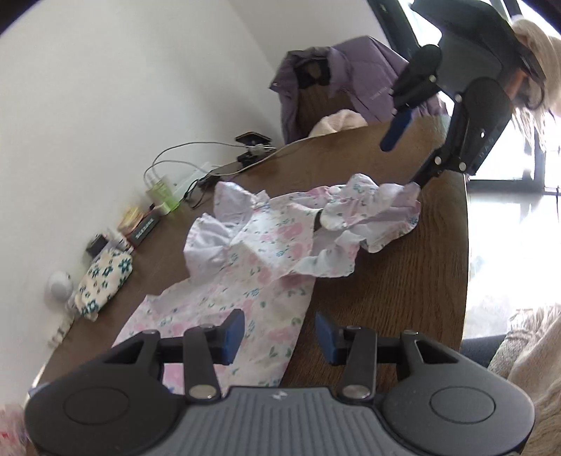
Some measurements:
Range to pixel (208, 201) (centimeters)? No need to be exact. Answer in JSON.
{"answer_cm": 54}
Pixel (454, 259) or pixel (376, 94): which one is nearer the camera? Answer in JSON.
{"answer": "pixel (454, 259)"}
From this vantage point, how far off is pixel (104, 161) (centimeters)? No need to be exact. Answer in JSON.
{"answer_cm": 60}
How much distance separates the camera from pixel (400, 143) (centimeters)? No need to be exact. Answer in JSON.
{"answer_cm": 33}
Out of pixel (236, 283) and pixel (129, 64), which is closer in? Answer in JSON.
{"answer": "pixel (236, 283)"}
